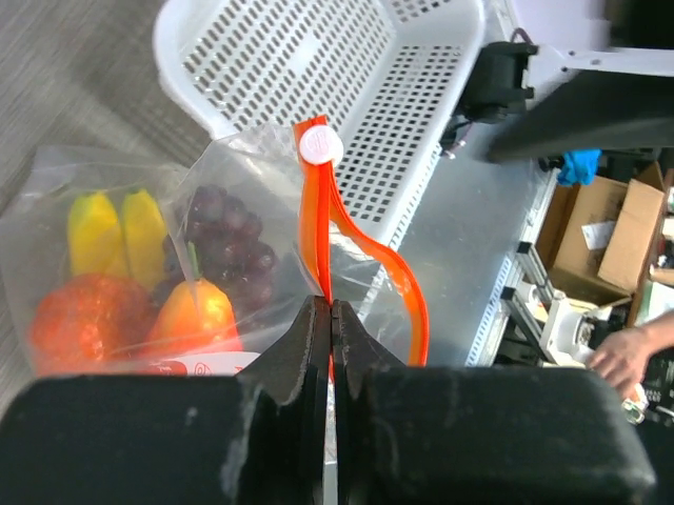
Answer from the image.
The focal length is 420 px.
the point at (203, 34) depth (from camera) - 34.9 cm
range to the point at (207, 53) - 35.4 cm
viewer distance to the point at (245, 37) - 37.7 cm
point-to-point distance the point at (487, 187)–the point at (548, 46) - 33.6 cm
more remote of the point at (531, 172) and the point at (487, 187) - the point at (531, 172)
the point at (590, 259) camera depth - 131.2 cm
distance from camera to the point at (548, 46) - 45.8 cm
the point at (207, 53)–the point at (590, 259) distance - 134.1 cm
